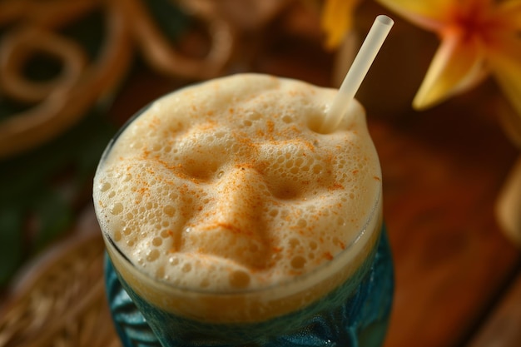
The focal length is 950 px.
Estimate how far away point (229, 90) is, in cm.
29.1
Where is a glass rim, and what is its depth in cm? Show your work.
Location: (290, 282)
Opposite edges: (98, 222), (373, 252)
Span in pixels = √((373 - 98)² + (252 - 222)²) = 277 px
Actual span ≈ 7.4 cm
Depth = focal length × actual span / span in pixels = 950 × 7.4 / 277 = 25.4 cm
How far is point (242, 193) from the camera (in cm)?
25.8
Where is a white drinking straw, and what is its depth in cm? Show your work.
Location: (357, 72)
Opposite edges: (325, 132), (387, 17)
Span in pixels = √((387 - 325)² + (132 - 17)²) = 131 px
Actual span ≈ 3.8 cm
Depth = focal length × actual span / span in pixels = 950 × 3.8 / 131 = 27.6 cm
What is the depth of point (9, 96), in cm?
45.9
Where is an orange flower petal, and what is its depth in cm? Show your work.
Location: (451, 71)
Opposite edges: (416, 108), (477, 42)
Span in pixels = √((477 - 416)² + (108 - 42)²) = 90 px
Actual span ≈ 3.3 cm
Depth = focal length × actual span / span in pixels = 950 × 3.3 / 90 = 34.8 cm
